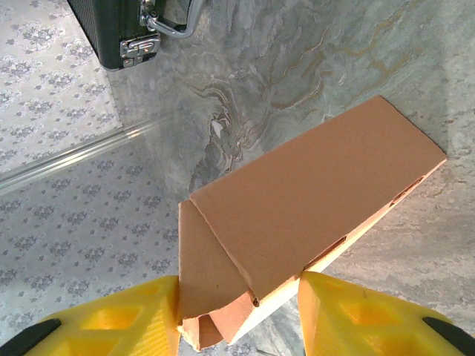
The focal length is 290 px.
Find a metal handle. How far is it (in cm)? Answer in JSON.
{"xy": [174, 30], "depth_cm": 24.3}
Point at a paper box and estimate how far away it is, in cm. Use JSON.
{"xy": [280, 216], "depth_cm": 9.4}
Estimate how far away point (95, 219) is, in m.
0.794
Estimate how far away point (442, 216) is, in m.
0.134
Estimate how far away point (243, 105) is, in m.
0.237
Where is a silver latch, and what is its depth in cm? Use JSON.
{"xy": [134, 48], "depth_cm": 27.6}
